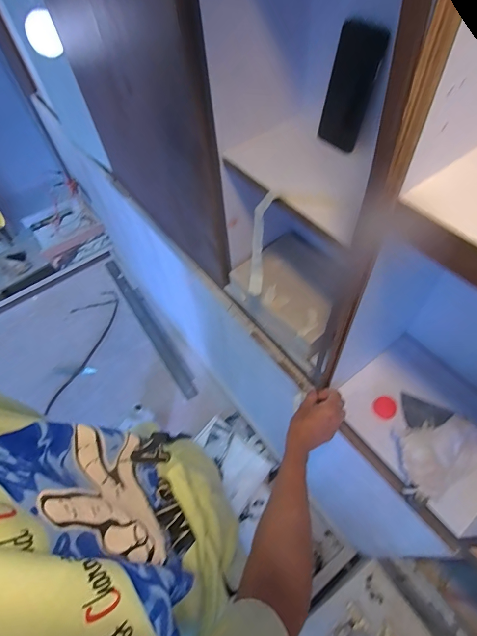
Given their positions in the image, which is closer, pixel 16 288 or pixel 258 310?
pixel 258 310

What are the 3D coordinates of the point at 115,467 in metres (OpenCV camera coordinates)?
(-0.115, 0.139, 0.328)

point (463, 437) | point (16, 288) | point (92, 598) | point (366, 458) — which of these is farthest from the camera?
point (16, 288)

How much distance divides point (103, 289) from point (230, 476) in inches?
45.55

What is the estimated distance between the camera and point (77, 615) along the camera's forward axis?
0.181 m

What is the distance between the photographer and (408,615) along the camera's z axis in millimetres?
925

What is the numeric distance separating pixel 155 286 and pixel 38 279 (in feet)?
2.149

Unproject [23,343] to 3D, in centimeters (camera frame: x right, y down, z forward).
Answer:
(-105.5, 12.4, 173.0)

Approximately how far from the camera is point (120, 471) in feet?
1.087

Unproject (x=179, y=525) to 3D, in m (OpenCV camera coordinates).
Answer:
(-0.063, 0.219, 0.373)

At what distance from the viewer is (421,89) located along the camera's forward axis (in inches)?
10.06

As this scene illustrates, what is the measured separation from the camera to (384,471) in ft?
2.140

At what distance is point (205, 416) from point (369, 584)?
0.771m

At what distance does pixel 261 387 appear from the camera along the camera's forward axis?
1.461m

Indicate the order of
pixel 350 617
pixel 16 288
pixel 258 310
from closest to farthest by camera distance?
pixel 258 310 → pixel 350 617 → pixel 16 288

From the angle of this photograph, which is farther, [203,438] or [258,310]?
[203,438]

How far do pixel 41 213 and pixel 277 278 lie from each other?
5.687 ft

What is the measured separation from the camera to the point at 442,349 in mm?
726

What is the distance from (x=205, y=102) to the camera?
565 millimetres

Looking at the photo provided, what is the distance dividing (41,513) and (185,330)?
1.484 m

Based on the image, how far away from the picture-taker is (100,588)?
0.634 feet

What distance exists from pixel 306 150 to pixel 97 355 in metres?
1.336

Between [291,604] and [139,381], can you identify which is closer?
[291,604]
